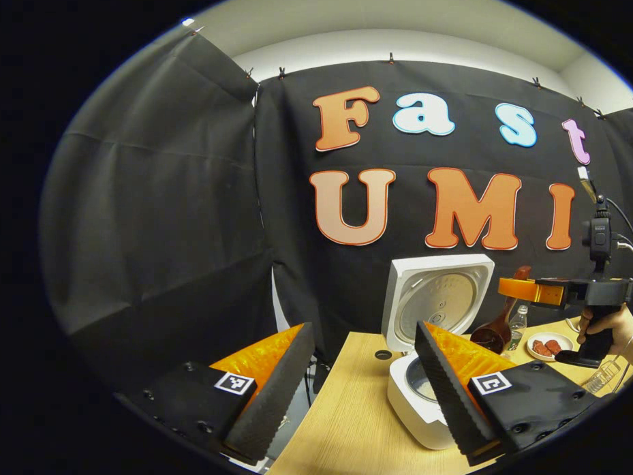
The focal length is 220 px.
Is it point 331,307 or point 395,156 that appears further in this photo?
point 331,307

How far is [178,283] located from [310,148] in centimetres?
72.2

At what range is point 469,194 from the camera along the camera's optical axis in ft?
1.943

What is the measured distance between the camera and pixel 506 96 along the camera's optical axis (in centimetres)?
44.2

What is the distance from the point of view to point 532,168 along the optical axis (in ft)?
1.513

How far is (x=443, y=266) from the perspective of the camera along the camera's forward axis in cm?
31.6

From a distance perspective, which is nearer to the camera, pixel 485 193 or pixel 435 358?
pixel 435 358

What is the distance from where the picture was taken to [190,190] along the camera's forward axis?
56.3cm

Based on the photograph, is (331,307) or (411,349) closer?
(411,349)

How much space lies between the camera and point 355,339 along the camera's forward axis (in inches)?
28.69

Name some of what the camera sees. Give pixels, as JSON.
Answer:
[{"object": "dark wooden spoon", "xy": [496, 330]}, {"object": "white plate", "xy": [548, 346]}, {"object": "white rice cooker", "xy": [412, 405]}, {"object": "clear ribbed container", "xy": [603, 378]}, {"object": "wooden table", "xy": [347, 426]}]

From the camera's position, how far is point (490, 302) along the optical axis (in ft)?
1.926

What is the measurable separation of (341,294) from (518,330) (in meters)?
0.681

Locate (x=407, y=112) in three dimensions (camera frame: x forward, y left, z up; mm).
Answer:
(646, -315, 547)

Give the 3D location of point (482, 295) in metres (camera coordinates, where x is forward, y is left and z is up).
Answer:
(0.351, -0.345, -0.146)

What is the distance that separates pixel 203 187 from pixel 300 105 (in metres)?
0.599

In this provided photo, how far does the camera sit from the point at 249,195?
2.817ft

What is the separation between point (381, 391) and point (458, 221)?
25.74 inches
